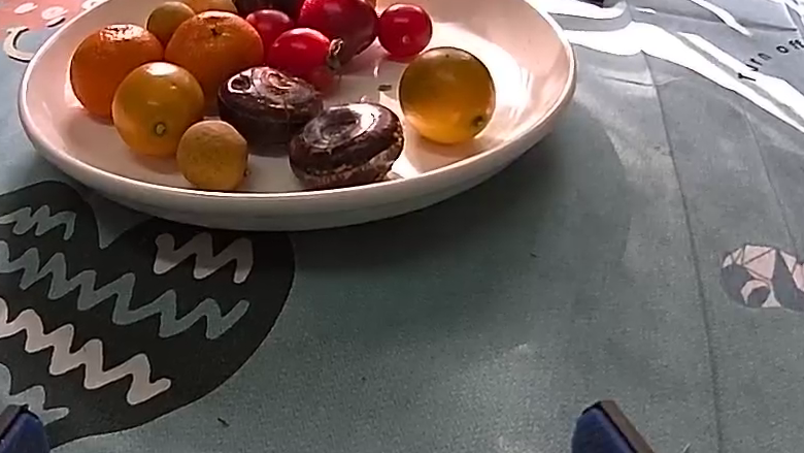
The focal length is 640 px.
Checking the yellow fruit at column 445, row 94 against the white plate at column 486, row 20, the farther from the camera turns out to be the white plate.
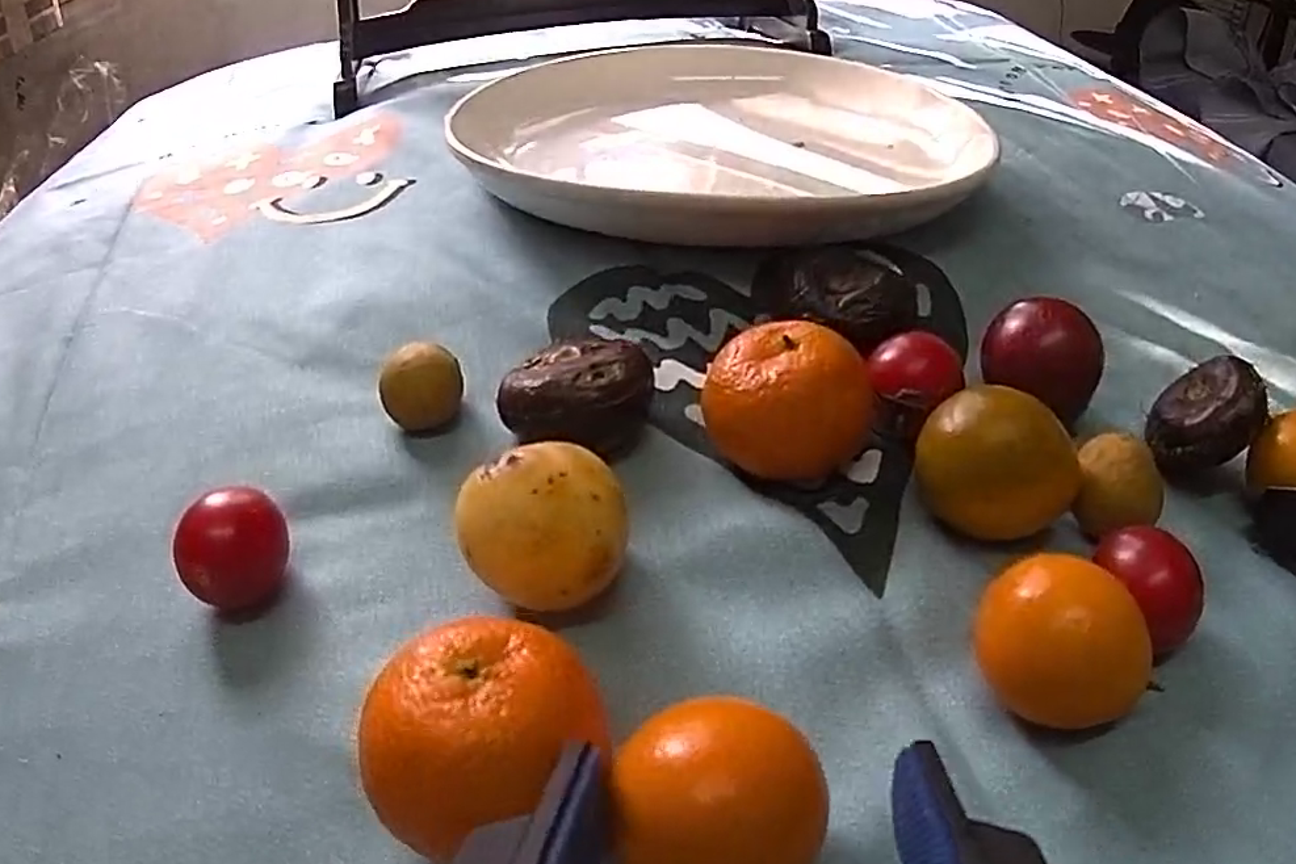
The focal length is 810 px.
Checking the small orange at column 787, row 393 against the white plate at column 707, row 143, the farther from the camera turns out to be the white plate.
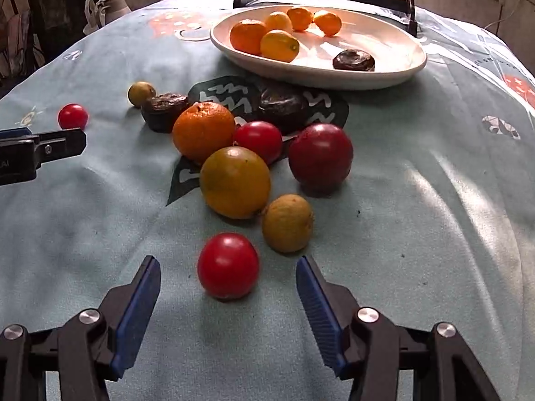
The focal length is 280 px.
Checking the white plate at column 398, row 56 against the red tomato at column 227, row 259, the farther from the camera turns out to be the white plate.
